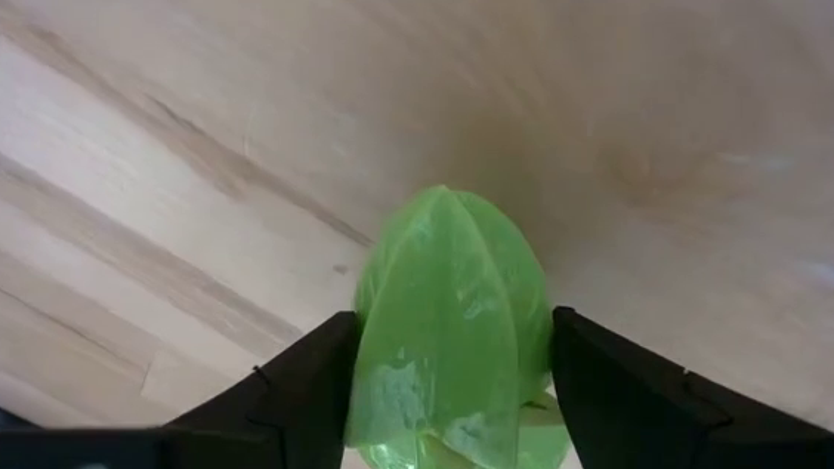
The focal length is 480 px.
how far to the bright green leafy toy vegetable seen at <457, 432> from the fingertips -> Looks like 2.6 centimetres.
